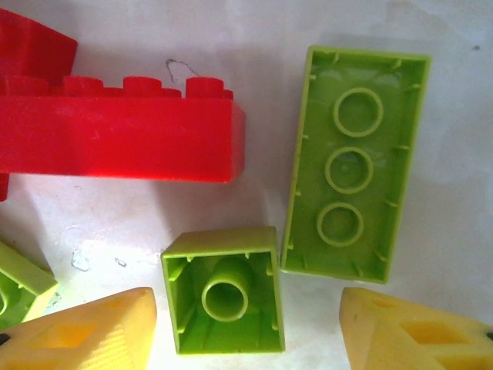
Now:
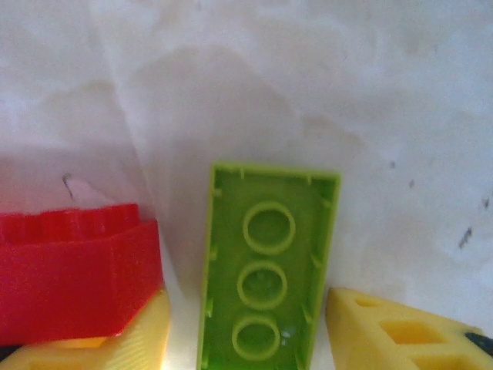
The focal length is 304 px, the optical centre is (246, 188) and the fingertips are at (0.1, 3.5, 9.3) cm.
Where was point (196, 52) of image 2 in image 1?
out of view
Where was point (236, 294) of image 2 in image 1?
[323, 178]
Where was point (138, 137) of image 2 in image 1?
[234, 22]
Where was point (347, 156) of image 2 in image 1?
[429, 39]
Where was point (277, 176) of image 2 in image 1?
[368, 60]
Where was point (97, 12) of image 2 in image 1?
out of view
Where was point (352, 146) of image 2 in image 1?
[434, 29]
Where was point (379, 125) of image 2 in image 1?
[463, 4]
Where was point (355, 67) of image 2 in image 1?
out of view
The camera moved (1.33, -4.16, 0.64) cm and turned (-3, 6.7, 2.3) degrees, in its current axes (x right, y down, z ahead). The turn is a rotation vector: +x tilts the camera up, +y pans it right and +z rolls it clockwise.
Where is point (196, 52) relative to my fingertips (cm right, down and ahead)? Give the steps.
Match in image 1: out of view, so can't triangulate
Depth ≈ 7.9 cm
Right of the camera = (x - centre x) * depth / focal length = (196 - 246) * 7.9 / 304 = -1.3 cm
Down from the camera = (y - centre y) * depth / focal length = (52 - 188) * 7.9 / 304 = -3.5 cm
From the fingertips = (right, down, depth) - fingertips = (-1.3, -3.5, 7.9) - (0.1, 3.5, 9.3) = (-1.4, -7.0, -1.4) cm
Between the fingers? no
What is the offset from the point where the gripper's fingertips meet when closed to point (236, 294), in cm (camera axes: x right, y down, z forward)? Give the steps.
Match in image 1: (323, 178)
Lens distortion: small
With the camera's turn undone = (323, 178) rotated by (3, -6.7, -2.3) degrees = (286, 160)
Parallax in y = 160 - 294 = -134 px
Pixels from centre = 160 - 188 = -28 px
Depth = (focal length * move down - pixels from centre * move ahead) / parallax = (304 * (-4.16) - (-28) * 0.64) / (-134) = (-1264.64 - (-17.92)) / (-134) = -1246.72 / (-134) = 9.3 cm
Right of the camera = (x - centre x) * depth / focal length = (236 - 246) * 9.3 / 304 = -0.3 cm
Down from the camera = (y - centre y) * depth / focal length = (294 - 188) * 9.3 / 304 = 3.2 cm
From the fingertips = (right, down, depth) - fingertips = (-0.3, 3.2, 9.3) - (0.1, 3.5, 9.3) = (-0.4, -0.3, 0.0) cm
Between the fingers? yes
